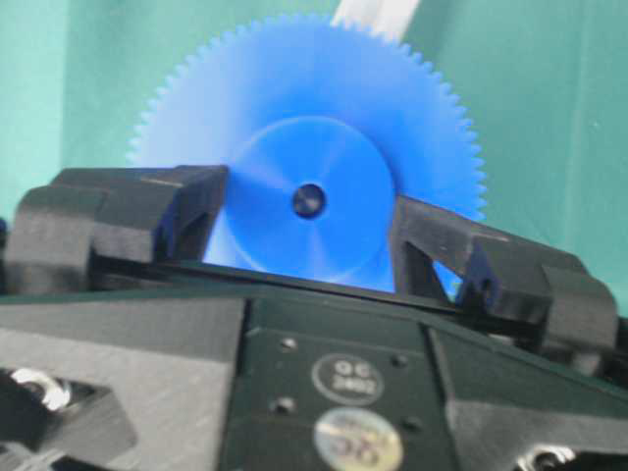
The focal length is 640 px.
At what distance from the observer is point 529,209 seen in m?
0.295

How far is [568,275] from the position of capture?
0.412 ft

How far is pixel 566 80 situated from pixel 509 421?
0.785 feet

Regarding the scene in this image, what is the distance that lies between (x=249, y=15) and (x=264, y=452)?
0.744 feet

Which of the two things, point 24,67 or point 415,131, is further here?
point 24,67

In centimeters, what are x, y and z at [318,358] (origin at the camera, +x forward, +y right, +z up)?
(8.8, 0.1, -1.6)

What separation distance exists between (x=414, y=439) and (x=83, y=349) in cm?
4.6

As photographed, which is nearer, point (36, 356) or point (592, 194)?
point (36, 356)

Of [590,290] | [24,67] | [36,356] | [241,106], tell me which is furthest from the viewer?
[24,67]

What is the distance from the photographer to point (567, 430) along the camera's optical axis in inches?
3.50

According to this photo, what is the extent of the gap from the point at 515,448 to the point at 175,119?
125 mm

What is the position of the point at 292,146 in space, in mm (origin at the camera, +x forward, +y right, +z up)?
(174, -5, 27)

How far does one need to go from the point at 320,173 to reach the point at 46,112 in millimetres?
153

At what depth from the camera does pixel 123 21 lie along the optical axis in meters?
0.264

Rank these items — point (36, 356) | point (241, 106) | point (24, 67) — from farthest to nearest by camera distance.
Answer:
point (24, 67)
point (241, 106)
point (36, 356)

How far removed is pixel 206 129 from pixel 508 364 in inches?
4.30

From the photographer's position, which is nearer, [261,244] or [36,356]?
[36,356]

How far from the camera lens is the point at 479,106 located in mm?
286

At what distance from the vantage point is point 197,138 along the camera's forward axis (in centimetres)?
17.5

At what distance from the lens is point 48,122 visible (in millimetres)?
270

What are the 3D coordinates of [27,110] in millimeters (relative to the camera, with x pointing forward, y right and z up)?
(269, -119, 57)

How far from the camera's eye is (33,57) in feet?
0.872

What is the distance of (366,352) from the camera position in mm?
91
